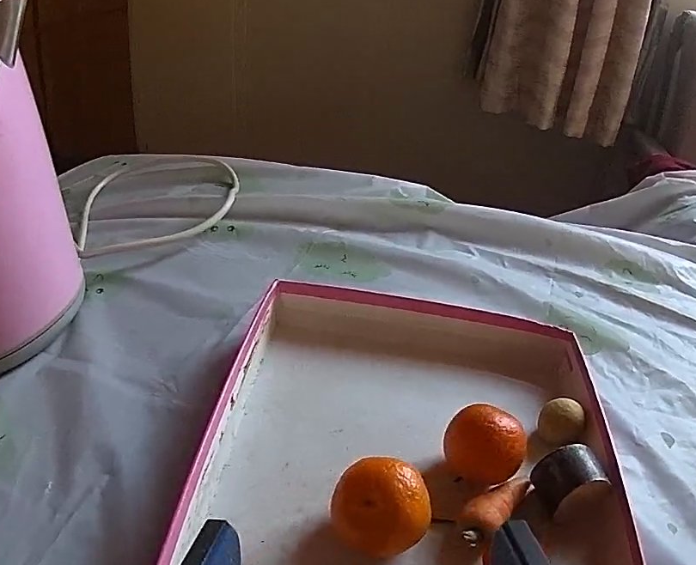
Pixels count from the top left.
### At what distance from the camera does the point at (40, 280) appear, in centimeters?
29.3 centimeters

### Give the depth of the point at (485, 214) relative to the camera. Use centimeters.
45.5 centimeters

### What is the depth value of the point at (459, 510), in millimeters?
219 millimeters

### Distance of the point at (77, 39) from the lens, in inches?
49.0 inches

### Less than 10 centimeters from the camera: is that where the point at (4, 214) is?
no

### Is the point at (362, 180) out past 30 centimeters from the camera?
yes

